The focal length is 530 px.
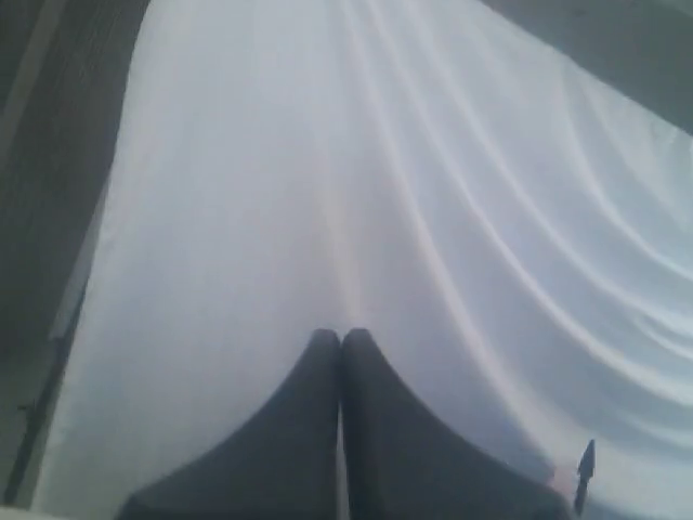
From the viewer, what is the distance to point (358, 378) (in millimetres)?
90

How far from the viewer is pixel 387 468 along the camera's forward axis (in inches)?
2.43

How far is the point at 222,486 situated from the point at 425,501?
0.021m

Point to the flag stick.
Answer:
[586, 459]

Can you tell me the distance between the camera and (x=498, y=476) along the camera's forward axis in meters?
0.059

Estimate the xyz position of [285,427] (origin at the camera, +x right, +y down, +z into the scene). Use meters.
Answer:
(-0.008, 0.026, 0.073)

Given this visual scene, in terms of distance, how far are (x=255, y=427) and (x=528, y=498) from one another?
0.036m

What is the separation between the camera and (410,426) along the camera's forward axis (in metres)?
0.074

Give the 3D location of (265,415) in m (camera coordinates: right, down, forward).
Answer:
(-0.011, 0.026, 0.077)

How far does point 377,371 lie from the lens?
0.092m

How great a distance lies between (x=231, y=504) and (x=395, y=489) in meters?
0.017

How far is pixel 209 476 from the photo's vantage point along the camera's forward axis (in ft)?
0.195

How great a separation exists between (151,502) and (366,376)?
0.045 metres

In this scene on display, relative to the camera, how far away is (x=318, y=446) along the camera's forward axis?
68mm

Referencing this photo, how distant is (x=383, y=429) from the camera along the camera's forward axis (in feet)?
0.240
